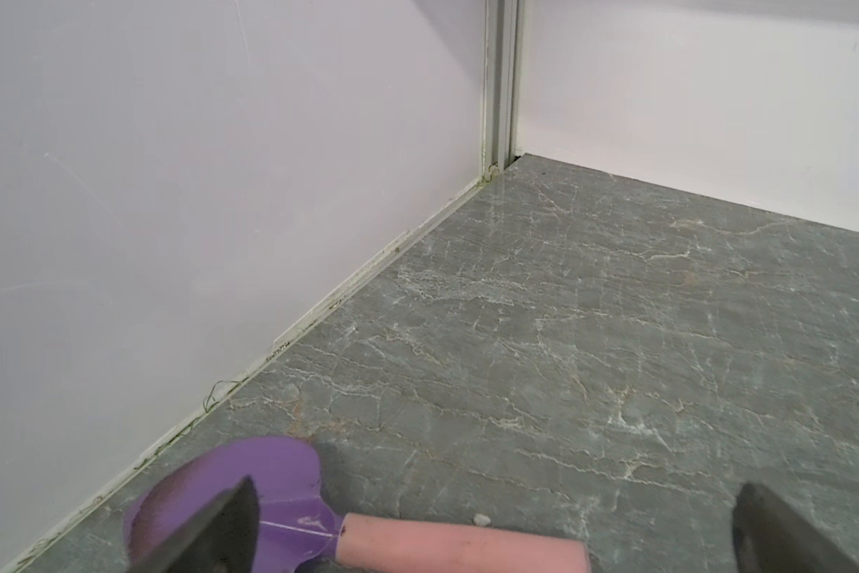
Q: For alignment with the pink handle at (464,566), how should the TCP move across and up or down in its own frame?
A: 6 mm left, 102 mm down
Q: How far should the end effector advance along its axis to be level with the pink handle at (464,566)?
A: roughly 54 mm
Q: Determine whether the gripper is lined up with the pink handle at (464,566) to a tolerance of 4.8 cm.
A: no
